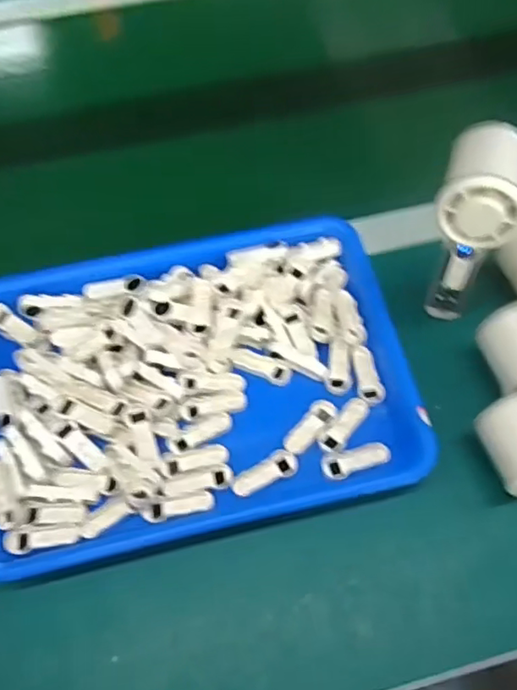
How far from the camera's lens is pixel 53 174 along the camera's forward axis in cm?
76.3

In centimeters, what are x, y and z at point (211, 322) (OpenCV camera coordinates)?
(-3.7, -1.5, 48.1)

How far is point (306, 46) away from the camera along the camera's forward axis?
0.75 meters

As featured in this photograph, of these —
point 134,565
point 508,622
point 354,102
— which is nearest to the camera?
point 508,622

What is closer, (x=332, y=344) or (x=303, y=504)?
(x=303, y=504)

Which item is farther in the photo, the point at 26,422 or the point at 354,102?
the point at 354,102

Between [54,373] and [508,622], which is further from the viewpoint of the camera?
[54,373]

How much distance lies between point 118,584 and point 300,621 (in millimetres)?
134

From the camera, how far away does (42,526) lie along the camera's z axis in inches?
16.34

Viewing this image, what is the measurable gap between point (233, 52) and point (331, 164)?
18.5 cm

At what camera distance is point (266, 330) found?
19.05 inches

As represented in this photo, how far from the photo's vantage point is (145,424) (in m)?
0.44

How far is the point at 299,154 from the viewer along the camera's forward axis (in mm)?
756

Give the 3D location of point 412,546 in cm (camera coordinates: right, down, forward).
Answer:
(11.2, 14.7, 39.3)

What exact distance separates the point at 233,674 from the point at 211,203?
57.5cm

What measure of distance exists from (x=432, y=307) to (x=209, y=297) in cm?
18.9

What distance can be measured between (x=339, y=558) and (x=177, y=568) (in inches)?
4.70

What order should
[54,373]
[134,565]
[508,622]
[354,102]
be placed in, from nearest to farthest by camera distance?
1. [508,622]
2. [134,565]
3. [54,373]
4. [354,102]

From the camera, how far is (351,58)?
0.73 metres

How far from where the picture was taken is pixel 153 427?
0.44 m

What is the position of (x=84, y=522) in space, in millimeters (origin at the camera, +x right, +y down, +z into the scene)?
(-125, 131, 413)

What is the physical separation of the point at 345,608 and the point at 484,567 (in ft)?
0.34

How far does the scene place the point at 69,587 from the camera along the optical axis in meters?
0.40
